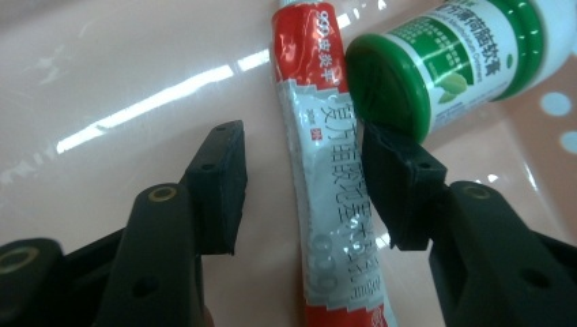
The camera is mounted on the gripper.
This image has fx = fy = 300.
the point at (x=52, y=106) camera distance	0.101 m.
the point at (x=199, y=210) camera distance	0.074 m.
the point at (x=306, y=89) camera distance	0.094 m.
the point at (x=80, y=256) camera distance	0.062 m.
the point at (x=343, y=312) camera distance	0.091 m.
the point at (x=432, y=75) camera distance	0.084 m.
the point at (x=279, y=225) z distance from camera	0.110 m.
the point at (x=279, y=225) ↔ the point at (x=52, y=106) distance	0.089 m.
